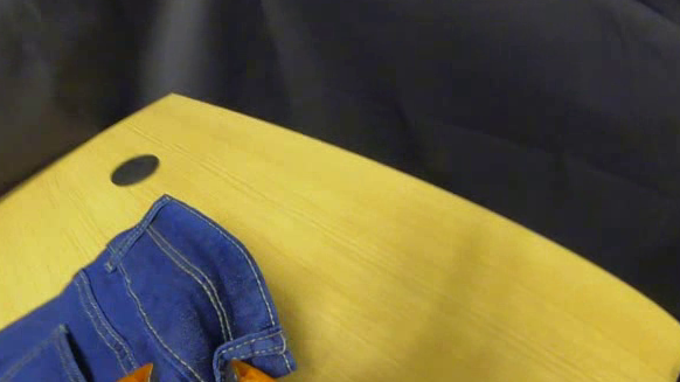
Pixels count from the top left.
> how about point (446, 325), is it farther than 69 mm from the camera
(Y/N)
Y
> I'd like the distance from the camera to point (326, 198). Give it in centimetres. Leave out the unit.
25.0
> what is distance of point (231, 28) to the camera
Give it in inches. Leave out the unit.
21.1
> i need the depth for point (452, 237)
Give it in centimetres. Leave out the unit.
21.9
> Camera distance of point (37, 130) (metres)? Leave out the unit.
0.303
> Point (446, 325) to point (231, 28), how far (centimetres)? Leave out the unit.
56.3
